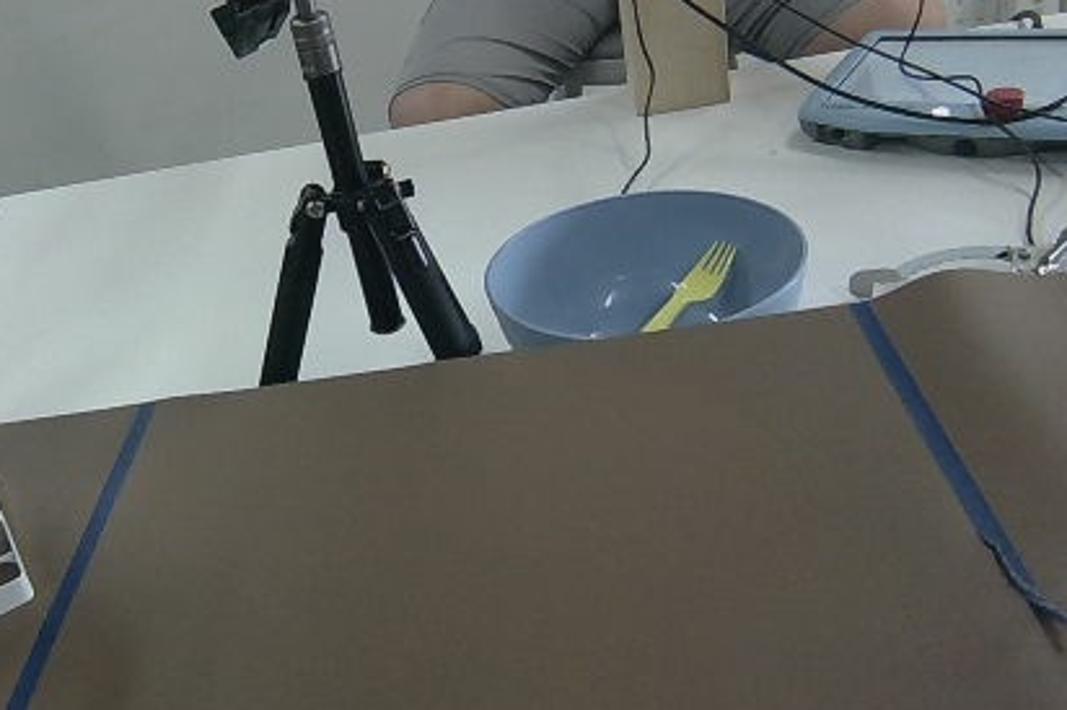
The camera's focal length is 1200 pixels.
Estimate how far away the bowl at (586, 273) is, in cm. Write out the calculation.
Real span ≈ 19.5 cm
Edges: (485, 286), (802, 239)
Span in pixels = √((802 - 485)² + (286 - 239)²) = 320 px
Depth = focal length × real span / span in pixels = 1200 × 19.5 / 320 = 73.1 cm
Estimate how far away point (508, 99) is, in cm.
134.7
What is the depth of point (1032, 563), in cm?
45.9
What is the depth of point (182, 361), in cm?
94.2
